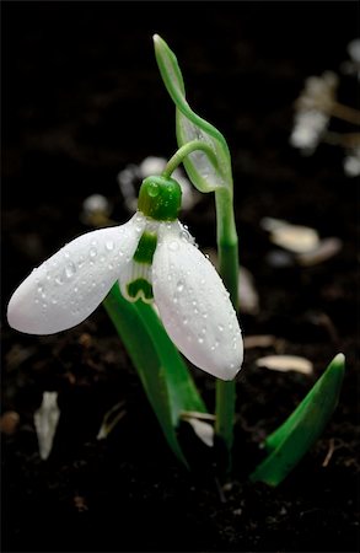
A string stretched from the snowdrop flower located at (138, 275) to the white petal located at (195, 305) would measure 15mm.
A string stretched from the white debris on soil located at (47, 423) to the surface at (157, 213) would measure 63mm.
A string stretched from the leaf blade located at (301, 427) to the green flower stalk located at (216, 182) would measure 43mm.
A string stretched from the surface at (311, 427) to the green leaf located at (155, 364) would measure 27mm.
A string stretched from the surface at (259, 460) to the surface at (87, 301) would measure 63mm.
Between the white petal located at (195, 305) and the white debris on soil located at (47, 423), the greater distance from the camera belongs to the white debris on soil.
